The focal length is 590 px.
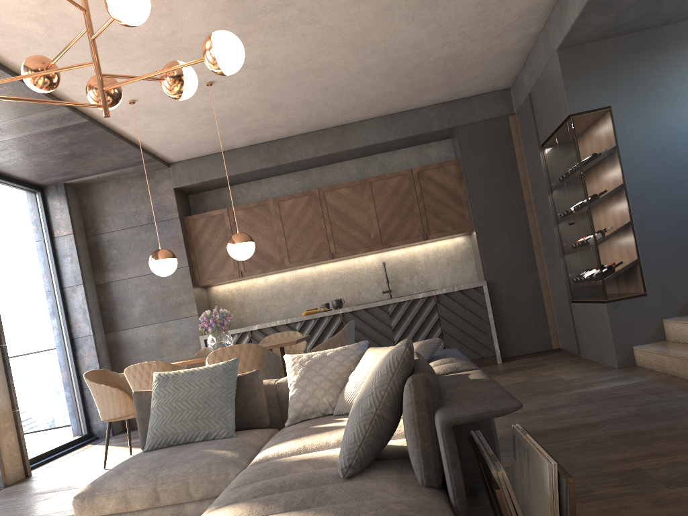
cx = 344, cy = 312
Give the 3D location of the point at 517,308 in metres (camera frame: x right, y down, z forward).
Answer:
(1.98, -0.04, 6.76)

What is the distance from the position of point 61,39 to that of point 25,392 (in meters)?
3.56

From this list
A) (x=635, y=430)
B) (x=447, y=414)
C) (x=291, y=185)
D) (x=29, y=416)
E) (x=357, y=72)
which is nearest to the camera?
(x=447, y=414)

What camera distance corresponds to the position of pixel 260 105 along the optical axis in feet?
19.1

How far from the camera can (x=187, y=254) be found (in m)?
7.14

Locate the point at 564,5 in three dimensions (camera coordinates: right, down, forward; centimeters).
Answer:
(173, -241, 466)

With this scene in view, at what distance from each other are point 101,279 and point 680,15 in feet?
21.3

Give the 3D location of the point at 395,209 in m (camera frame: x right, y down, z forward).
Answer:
(0.61, -1.21, 7.02)

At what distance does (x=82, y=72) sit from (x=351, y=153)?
3354 millimetres

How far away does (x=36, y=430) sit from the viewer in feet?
19.8

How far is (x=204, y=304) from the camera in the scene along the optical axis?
743cm

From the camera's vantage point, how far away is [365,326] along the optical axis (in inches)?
270

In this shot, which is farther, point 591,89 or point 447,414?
point 591,89

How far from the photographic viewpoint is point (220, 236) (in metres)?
7.22

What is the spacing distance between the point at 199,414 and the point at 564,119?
4.01 m

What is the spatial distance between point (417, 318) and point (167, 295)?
300 cm

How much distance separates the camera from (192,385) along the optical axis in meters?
3.31

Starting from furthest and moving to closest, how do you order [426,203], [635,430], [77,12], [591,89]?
[426,203] > [591,89] > [77,12] > [635,430]

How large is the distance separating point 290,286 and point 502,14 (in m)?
3.92

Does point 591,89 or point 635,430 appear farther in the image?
point 591,89

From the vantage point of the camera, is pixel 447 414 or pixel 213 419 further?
pixel 213 419

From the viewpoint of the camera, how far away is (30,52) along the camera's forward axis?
4029 millimetres

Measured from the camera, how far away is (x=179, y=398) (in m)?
3.28
